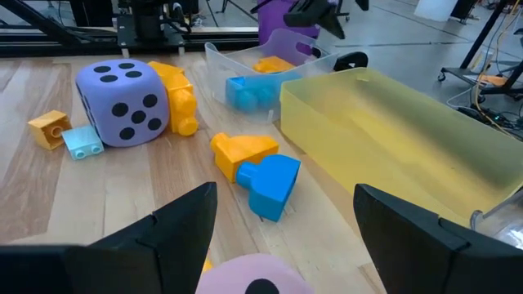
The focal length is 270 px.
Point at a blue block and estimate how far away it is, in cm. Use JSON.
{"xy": [267, 179], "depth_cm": 26.1}
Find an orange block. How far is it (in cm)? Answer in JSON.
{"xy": [237, 149], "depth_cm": 28.9}
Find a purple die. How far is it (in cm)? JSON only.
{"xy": [118, 82], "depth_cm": 27.8}
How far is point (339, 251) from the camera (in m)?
0.24
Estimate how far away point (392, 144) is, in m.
0.39
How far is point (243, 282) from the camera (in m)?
0.13
